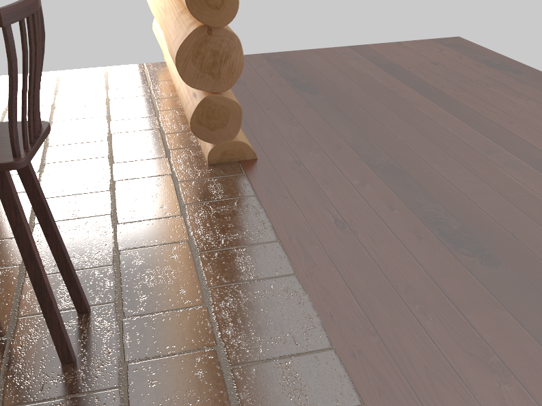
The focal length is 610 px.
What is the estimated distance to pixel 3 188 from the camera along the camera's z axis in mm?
1993

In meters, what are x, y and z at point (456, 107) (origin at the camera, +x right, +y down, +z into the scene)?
(1.44, -0.75, 4.77)

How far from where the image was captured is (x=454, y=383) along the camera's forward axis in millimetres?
2194

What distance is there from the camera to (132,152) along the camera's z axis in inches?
161

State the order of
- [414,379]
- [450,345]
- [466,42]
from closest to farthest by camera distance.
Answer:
[414,379] → [450,345] → [466,42]

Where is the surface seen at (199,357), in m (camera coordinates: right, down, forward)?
(-0.28, 0.59, 2.32)

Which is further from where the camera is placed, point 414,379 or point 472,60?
point 472,60

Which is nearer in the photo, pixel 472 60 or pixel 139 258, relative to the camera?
pixel 139 258

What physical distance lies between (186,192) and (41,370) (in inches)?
59.2

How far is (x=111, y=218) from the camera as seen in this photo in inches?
130

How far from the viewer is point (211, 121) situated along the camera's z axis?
12.3 ft

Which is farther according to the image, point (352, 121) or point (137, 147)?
point (352, 121)

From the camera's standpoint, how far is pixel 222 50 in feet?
11.7

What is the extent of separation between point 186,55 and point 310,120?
132cm

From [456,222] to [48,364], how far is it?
2094 millimetres

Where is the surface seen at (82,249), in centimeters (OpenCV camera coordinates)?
(-95, 23, 301)

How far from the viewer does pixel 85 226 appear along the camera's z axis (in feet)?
10.5

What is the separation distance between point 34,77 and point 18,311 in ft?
3.69

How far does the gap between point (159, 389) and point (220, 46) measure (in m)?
2.12

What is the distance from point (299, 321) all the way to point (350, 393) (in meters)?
0.43

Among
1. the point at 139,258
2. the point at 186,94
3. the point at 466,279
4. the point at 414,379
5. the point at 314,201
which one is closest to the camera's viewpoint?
the point at 414,379

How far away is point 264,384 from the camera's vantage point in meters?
2.19

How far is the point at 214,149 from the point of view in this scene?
3.86m
